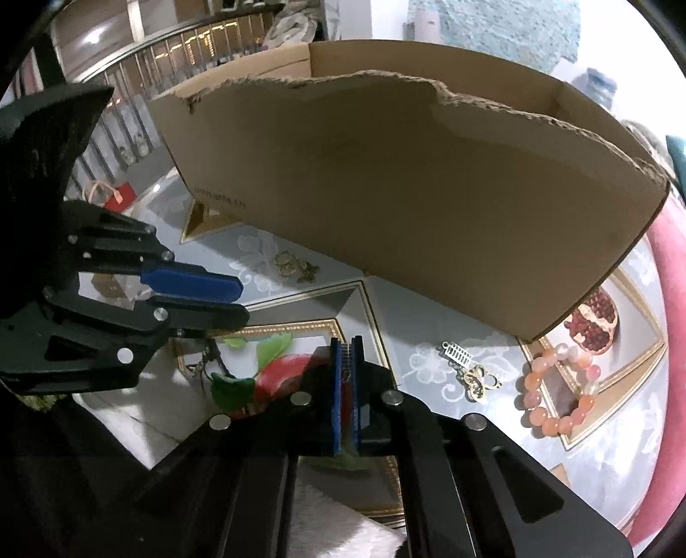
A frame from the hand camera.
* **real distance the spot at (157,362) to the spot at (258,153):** 14.0 cm
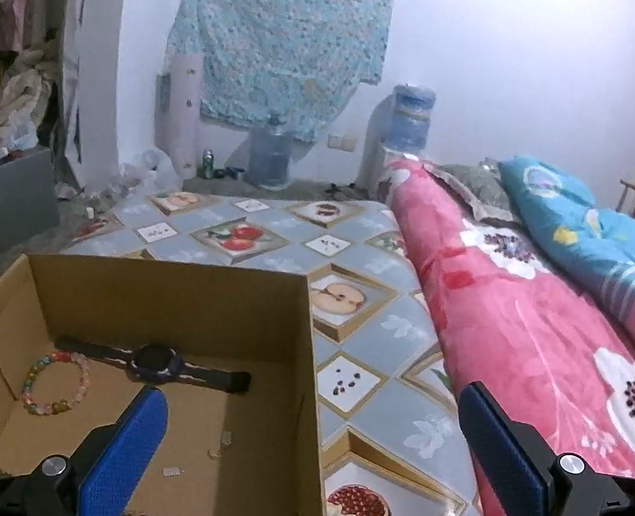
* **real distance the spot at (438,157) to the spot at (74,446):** 235.8 cm
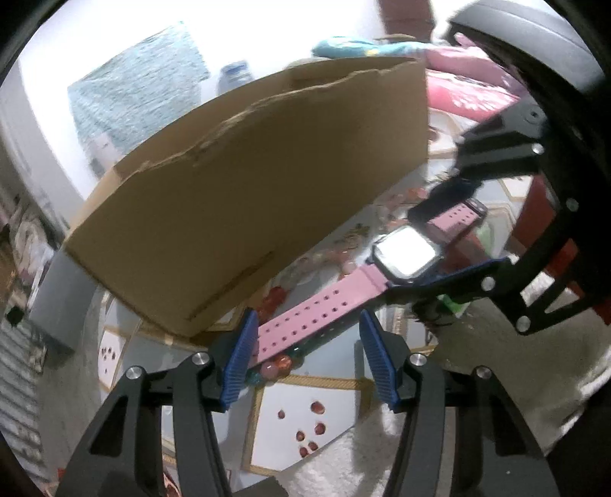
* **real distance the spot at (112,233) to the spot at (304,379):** 12.9 cm
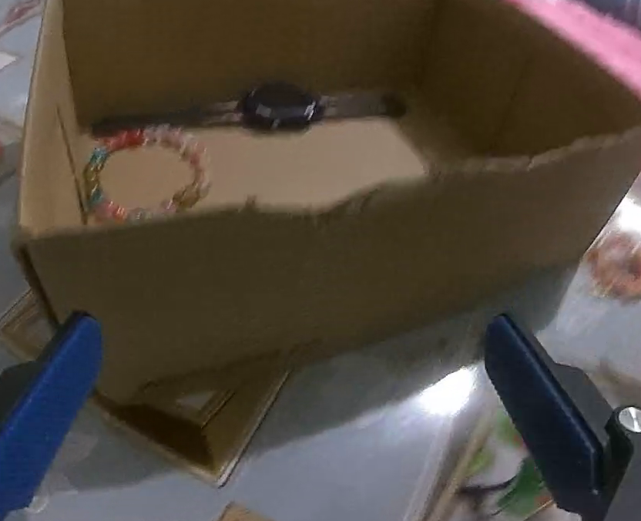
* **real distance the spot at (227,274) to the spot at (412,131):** 24.2 cm
